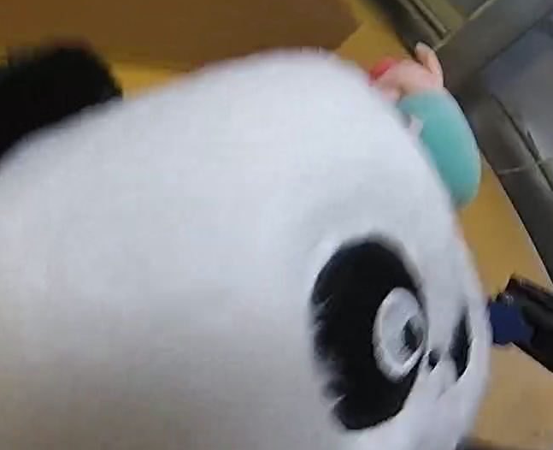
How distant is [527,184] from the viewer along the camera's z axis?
86.1 centimetres

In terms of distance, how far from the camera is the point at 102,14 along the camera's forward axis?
0.831 ft

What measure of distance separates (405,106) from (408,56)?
0.567 metres

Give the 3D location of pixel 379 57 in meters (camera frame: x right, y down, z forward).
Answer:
(0.149, -0.230, 0.695)

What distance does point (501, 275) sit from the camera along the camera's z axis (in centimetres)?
55.9

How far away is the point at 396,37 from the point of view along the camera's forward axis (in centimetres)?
91.5

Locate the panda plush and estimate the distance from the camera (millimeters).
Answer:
(193, 314), 72 millimeters

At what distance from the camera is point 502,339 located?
0.609 feet

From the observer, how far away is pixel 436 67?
45.2 centimetres

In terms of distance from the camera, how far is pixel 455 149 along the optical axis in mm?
364

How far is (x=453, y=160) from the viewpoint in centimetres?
36.5

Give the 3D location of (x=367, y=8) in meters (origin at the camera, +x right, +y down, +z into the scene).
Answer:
(0.181, -0.390, 0.895)
